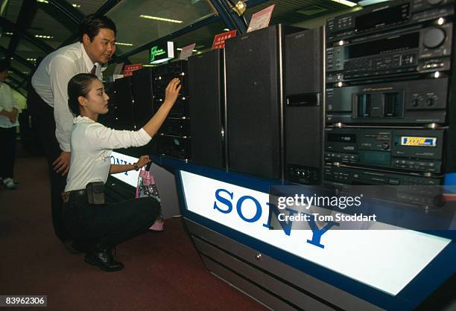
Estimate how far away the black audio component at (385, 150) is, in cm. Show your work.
Edges: (324, 146), (443, 151)
True span ≈ 29.5 cm
Span in the image = √((443 − 324)² + (151 − 146)²) = 119 px
Focal length ≈ 310 px
Depth = focal length × true span ÷ span in the image = 310 × 29.5 ÷ 119 = 76.8 cm
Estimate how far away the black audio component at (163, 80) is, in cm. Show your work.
Edges: (170, 61), (171, 118)
True span ≈ 27.2 cm
Span in the image = √((171 − 170)² + (118 − 61)²) = 57 px
Depth = focal length × true span ÷ span in the image = 310 × 27.2 ÷ 57 = 147.9 cm
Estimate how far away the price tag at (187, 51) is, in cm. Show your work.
Edges: (178, 59), (195, 43)
True span ≈ 12.2 cm
Span in the image = √((195 − 178)² + (59 − 43)²) = 23 px
Depth = focal length × true span ÷ span in the image = 310 × 12.2 ÷ 23 = 164.4 cm
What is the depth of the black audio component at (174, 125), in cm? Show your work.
Edges: (159, 130), (190, 132)
True span ≈ 15.0 cm
Span in the image = √((190 − 159)² + (132 − 130)²) = 31 px
Depth = focal length × true span ÷ span in the image = 310 × 15.0 ÷ 31 = 150.0 cm
